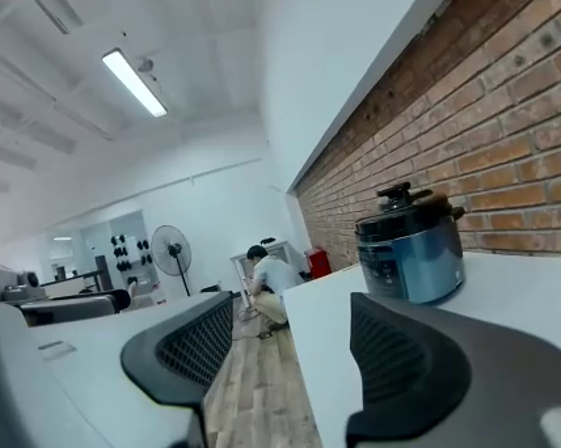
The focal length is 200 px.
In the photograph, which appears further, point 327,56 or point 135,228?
point 135,228

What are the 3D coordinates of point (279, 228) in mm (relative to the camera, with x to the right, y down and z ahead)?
(-11, 74, 3145)

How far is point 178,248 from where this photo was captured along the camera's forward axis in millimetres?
2993

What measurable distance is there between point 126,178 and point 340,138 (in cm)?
362.9

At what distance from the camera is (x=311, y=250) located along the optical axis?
8.688 feet

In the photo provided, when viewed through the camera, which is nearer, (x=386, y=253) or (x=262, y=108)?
(x=386, y=253)

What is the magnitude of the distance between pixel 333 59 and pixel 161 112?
257.2cm

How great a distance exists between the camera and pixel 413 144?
0.603 meters

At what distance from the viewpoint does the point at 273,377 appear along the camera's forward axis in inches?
48.60

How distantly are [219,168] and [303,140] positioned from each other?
205.1 cm

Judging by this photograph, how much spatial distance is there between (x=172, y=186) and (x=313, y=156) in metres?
2.601

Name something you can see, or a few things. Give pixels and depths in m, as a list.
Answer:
- cooker (409, 249): 0.352 m

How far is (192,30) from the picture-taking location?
139.6 centimetres

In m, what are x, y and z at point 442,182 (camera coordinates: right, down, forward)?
(0.542, -0.125, 0.538)

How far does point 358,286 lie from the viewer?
2.059 ft

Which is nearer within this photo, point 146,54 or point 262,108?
point 146,54

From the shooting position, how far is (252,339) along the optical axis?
1809mm

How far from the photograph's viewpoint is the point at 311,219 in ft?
8.362
